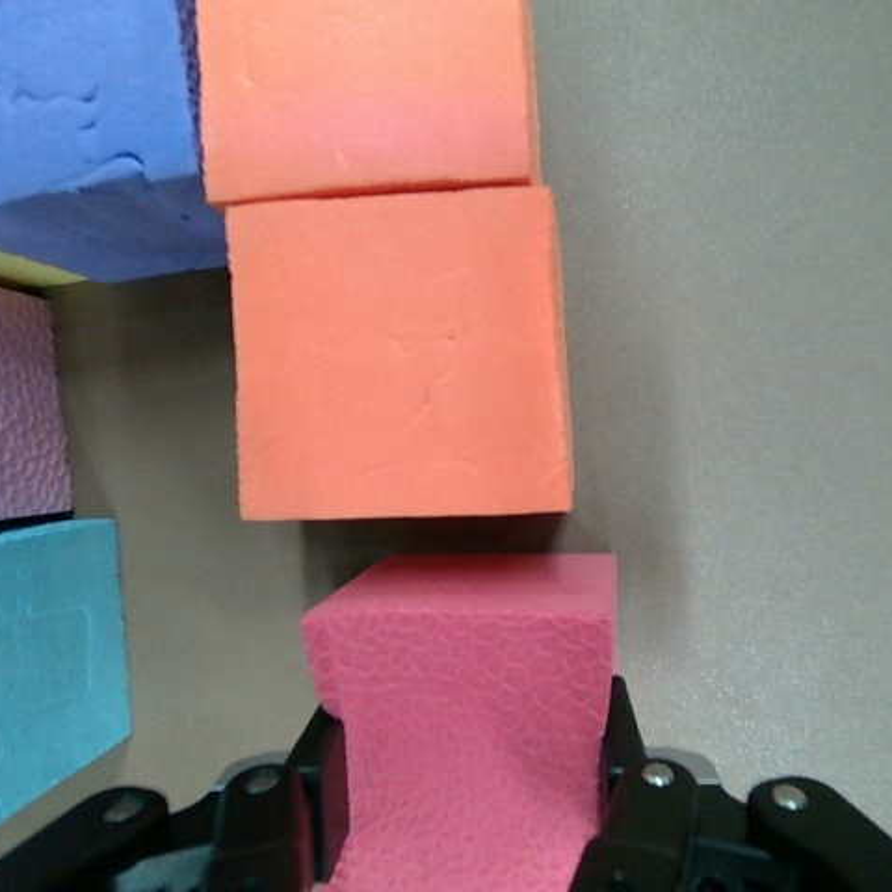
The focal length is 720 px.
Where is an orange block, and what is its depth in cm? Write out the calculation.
Pixel: (400, 316)
Edges: (239, 364), (564, 348)
Size in pixels = sqrt((564 - 239)^2 + (364 - 348)^2) = 325 px
Physical size: about 6.0 cm
Depth = focal length * physical size / size in pixels = 720 * 6.0 / 325 = 13.3 cm
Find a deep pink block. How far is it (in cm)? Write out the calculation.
Pixel: (461, 668)
Edges: (344, 722), (604, 722)
Size in pixels = 604 - 344 = 260 px
Physical size: about 4.9 cm
Depth = focal length * physical size / size in pixels = 720 * 4.9 / 260 = 13.6 cm
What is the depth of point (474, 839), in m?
0.13
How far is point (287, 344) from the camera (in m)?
0.13
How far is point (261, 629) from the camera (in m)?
0.20
